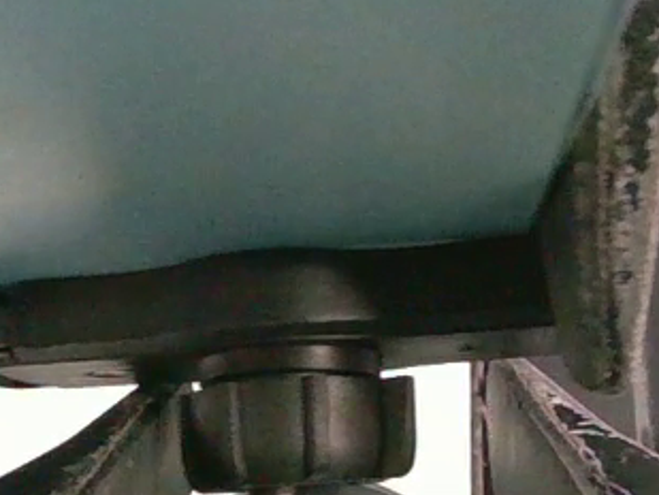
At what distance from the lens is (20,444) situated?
0.321m

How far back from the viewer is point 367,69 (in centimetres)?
6.1

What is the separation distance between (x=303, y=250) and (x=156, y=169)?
0.030 metres

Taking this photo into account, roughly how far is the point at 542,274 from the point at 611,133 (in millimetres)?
32

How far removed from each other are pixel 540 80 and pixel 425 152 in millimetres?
15

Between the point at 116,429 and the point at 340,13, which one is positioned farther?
the point at 116,429

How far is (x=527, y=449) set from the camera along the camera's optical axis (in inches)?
4.11

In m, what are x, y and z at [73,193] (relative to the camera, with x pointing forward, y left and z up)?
(0.083, 0.023, 0.005)

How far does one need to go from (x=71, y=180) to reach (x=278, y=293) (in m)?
0.032

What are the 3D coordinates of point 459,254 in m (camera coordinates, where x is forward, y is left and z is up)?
(0.105, -0.015, -0.001)

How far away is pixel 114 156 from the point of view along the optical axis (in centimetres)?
7.5

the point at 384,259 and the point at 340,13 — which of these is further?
the point at 384,259

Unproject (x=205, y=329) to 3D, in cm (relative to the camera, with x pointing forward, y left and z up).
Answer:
(10.7, 1.4, -1.0)

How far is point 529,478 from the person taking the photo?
0.100 metres

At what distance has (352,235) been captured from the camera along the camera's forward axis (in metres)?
0.100

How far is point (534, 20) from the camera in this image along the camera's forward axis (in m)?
0.056

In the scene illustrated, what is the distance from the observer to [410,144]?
2.95 inches

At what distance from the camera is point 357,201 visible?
89 mm
